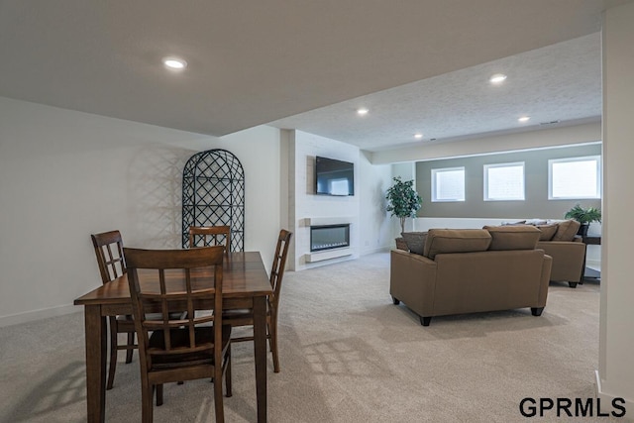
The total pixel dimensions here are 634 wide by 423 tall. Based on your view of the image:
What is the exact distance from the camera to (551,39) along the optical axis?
1.93 meters

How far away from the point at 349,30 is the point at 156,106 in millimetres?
2288

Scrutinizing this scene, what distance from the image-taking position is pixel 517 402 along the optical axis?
175 cm

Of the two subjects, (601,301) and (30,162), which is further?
(30,162)

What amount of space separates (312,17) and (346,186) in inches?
188

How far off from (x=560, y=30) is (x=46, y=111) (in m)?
4.44

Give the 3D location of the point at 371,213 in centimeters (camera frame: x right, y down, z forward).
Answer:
(136, 5, 756)

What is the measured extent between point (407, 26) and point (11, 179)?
377 centimetres

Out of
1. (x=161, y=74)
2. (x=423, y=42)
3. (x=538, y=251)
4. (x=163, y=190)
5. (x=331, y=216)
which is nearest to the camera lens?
(x=423, y=42)

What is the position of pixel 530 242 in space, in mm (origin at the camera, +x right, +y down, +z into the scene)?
(2143, 308, 3059)

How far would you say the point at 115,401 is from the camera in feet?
5.82

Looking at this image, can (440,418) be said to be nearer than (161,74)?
Yes

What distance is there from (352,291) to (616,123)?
122 inches

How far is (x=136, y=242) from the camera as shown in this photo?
3740 mm

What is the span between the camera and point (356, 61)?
2174 mm

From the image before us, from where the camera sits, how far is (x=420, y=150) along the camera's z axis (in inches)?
260

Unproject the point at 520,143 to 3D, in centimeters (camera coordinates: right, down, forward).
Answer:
(363, -122, 544)

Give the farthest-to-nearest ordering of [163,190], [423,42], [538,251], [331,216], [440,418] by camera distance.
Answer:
[331,216] > [163,190] > [538,251] > [423,42] > [440,418]

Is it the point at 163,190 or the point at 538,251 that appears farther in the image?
the point at 163,190

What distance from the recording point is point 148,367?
1351 millimetres

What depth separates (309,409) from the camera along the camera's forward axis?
168 centimetres

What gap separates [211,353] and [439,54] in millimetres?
2300

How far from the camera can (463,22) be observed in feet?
5.64
